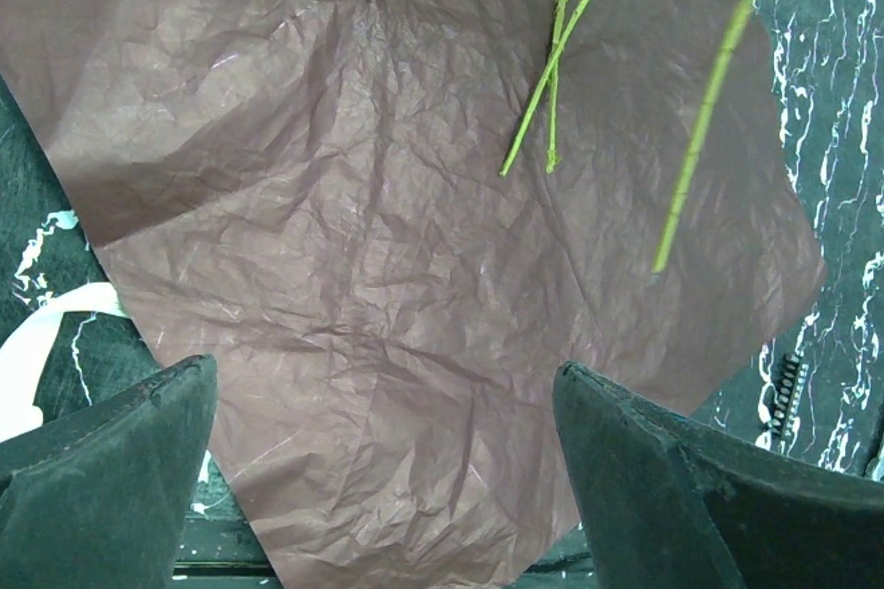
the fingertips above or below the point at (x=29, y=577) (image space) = above
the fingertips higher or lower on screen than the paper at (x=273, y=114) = lower
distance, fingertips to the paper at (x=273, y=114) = 8.4 inches
